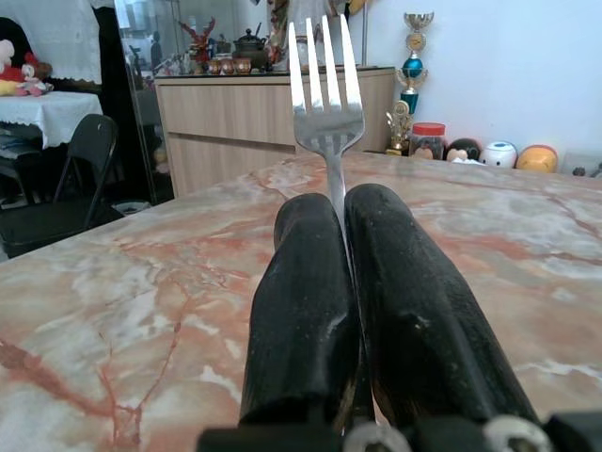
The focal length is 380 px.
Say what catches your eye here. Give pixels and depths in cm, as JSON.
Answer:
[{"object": "fork", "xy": [329, 125], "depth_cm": 11.8}]

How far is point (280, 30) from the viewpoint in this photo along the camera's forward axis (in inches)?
48.30

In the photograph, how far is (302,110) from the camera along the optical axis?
0.394ft

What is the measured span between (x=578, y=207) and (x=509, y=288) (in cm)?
26.7

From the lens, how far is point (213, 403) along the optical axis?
0.231 m

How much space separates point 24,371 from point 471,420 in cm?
30.9

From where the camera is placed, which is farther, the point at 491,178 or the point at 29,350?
the point at 491,178

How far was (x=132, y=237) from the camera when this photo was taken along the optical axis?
1.525 feet

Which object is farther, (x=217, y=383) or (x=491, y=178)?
(x=491, y=178)

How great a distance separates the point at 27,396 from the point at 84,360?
0.121ft

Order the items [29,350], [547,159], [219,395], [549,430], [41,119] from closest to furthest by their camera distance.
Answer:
[549,430]
[219,395]
[29,350]
[547,159]
[41,119]

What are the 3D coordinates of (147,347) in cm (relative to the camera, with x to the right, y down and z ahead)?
(-11.2, 9.6, 27.9)

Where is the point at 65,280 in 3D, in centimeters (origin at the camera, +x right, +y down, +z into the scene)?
(-23.3, 6.2, 37.6)

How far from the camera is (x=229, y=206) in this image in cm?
55.8

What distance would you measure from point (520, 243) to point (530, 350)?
18.5 cm

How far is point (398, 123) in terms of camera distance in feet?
4.175

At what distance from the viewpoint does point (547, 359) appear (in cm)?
25.6

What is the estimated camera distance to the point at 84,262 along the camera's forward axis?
0.410 metres
